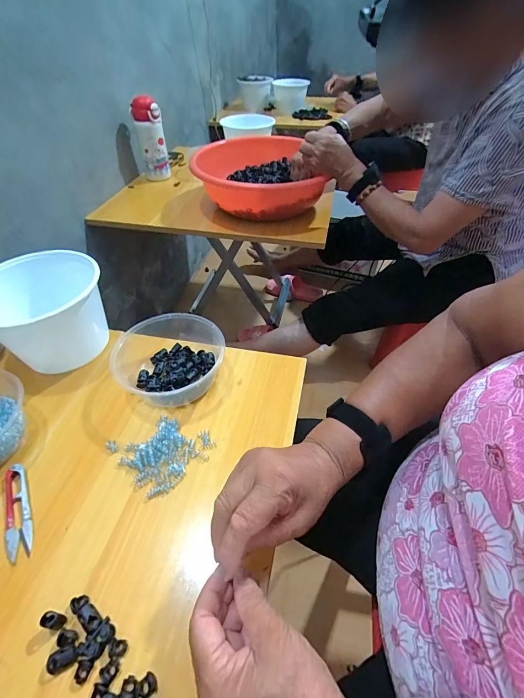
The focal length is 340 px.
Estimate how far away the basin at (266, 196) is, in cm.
82.1
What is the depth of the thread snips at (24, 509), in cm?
35.6
